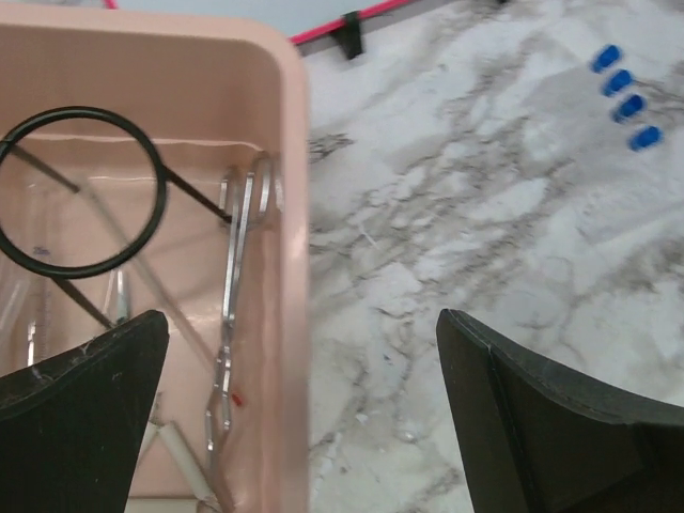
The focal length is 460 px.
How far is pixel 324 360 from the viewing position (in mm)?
335

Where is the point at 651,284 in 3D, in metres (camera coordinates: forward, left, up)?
(0.386, -0.255, -0.023)

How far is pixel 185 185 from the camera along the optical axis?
245 millimetres

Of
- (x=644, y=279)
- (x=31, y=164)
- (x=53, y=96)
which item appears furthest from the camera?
(x=644, y=279)

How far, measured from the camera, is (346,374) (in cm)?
33.6

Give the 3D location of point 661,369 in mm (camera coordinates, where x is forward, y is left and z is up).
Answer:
(374, -255, -90)

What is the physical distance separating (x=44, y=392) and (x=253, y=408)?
0.806ft

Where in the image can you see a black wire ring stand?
(161, 193)

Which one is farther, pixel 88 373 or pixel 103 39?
pixel 103 39

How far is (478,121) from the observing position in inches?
15.26

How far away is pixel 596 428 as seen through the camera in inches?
2.60

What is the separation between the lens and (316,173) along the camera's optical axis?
359 mm

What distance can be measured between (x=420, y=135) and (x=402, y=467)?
255mm

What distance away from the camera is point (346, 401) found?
1.092ft

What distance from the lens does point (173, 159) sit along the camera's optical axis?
32.5 cm

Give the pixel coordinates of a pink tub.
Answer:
(295, 160)

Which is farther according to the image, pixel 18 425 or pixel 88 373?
pixel 88 373

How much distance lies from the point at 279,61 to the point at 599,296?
0.312 metres

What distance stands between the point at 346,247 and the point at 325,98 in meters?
0.122
